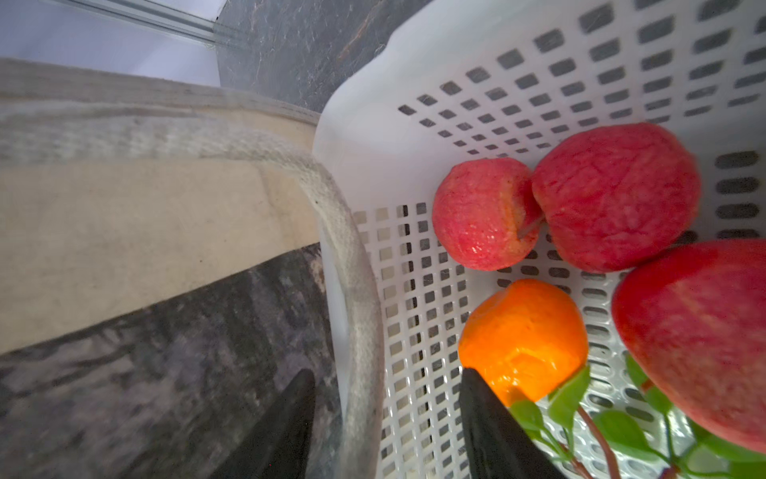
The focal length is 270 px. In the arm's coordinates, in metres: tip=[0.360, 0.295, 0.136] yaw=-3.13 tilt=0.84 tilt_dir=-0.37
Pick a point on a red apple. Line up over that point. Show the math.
Red apple: at (485, 206)
Going straight down, the gripper lands at: (474, 317)
Gap right in the image ≈ 0.003 m
Gap up in the image ≈ 0.054 m
Image right, in the arm's axes = (cos(yaw), sin(yaw)) = (cos(-3.13), sin(-3.13)) = (-1.000, -0.012)
Image up, in the arm's axes = (-sin(yaw), cos(yaw)) = (0.012, -1.000)
Move = gap right · image right + gap up · image up = 0.003 · (-1.000, -0.012) + 0.054 · (0.012, -1.000) = (-0.002, -0.054) m
Target = tip + move = (0.360, 0.295) + (-0.002, -0.054) = (0.358, 0.241) m
Distance to move = √((-0.002)² + (-0.054)²) = 0.054 m
Lined up already (within 0.02 m)? 0.054 ≥ 0.02, so no
